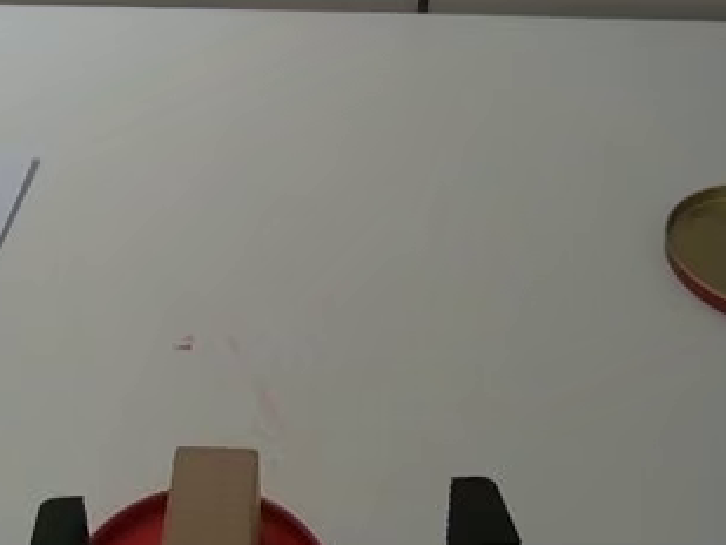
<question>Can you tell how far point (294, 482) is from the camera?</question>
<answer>roughly 0.249 meters</answer>
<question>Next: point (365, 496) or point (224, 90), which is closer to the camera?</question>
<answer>point (365, 496)</answer>
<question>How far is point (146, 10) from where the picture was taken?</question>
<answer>roughly 0.423 meters</answer>
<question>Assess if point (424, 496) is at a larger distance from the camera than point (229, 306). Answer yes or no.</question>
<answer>no</answer>
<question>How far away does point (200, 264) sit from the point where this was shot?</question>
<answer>roughly 0.307 meters</answer>
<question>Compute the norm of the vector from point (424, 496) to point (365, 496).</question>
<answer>roughly 0.016 meters</answer>
